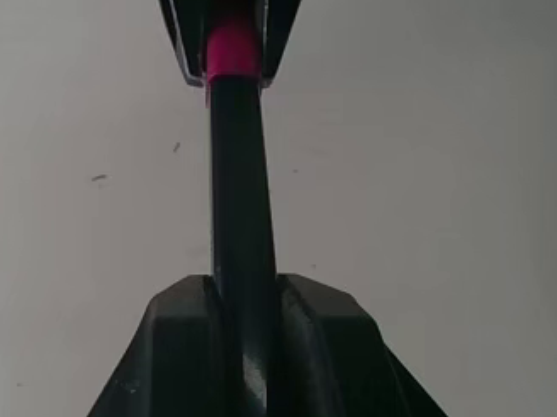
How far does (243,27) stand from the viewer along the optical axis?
0.407 ft

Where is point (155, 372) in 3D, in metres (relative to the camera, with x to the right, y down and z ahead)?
(-0.012, 0.016, 0.066)

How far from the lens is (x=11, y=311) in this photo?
0.206 meters

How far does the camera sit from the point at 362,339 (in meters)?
0.072

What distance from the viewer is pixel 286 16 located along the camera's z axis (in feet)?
0.408

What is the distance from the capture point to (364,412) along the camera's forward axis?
65 millimetres

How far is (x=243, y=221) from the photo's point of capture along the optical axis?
0.096 m

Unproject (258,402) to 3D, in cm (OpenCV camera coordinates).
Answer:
(-0.2, 2.3, 7.8)

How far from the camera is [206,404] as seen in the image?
6.3 cm

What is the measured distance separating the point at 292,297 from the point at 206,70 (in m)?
0.054

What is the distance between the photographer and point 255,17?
12.6cm

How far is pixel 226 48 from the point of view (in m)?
0.121

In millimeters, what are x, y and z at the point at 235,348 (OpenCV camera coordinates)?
(-5, 17, 82)
